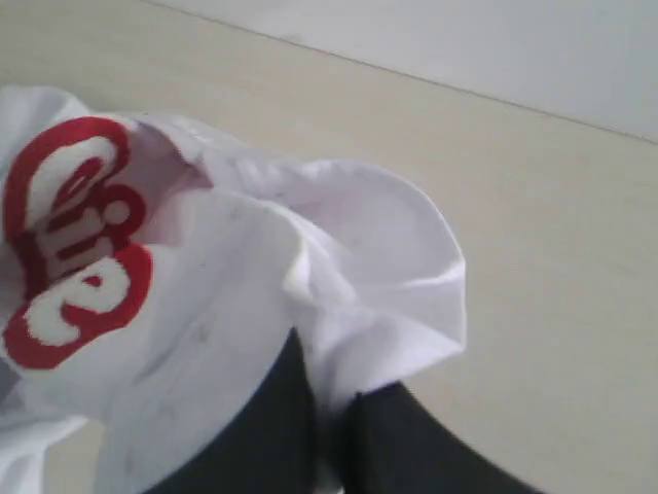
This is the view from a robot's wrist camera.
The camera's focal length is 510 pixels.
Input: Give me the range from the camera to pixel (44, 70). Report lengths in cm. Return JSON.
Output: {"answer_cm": 42.8}
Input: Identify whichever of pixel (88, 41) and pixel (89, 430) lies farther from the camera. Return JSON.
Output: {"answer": "pixel (88, 41)"}
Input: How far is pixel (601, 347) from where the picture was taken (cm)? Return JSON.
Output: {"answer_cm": 33.2}
